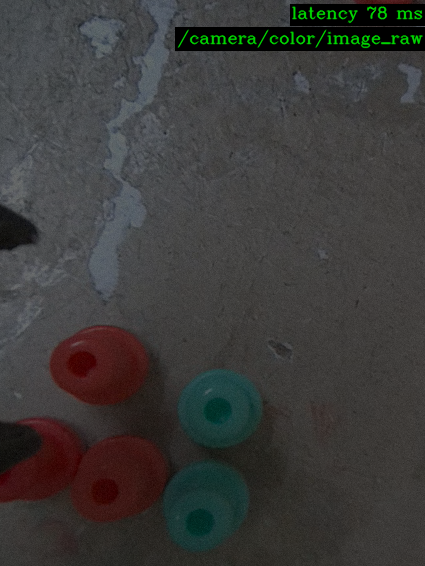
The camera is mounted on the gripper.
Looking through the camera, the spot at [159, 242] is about 20 centimeters away.
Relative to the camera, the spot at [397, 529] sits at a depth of 18 centimeters.
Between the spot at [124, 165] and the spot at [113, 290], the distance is 4 centimeters.
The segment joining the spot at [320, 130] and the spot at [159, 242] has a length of 7 centimeters.
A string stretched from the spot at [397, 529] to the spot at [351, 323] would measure 8 centimeters.
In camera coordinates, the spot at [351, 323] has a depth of 19 centimeters.
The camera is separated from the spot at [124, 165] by 21 centimeters.
